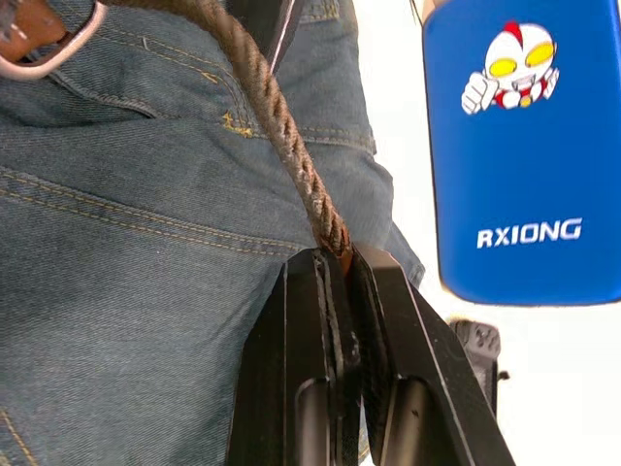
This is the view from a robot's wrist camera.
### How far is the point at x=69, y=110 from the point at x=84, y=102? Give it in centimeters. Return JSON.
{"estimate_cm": 0.8}

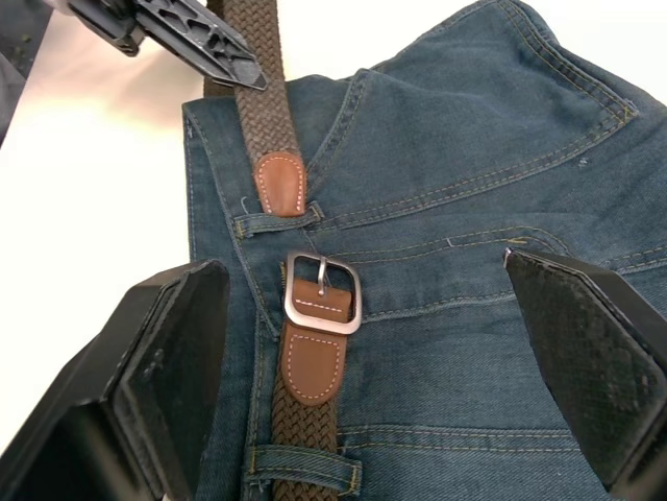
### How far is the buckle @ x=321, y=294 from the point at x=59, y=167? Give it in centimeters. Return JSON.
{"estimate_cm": 22.3}

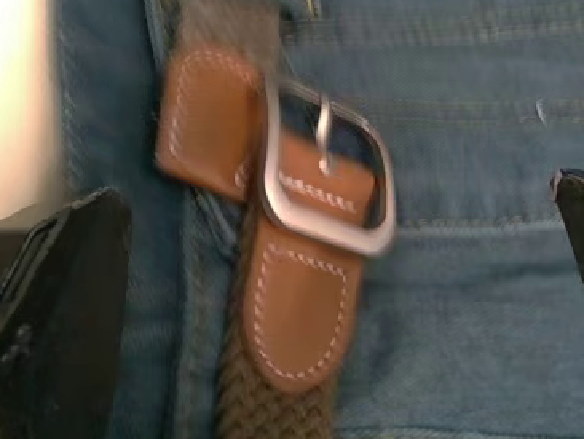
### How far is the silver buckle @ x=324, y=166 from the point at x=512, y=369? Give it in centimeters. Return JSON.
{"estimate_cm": 7.5}

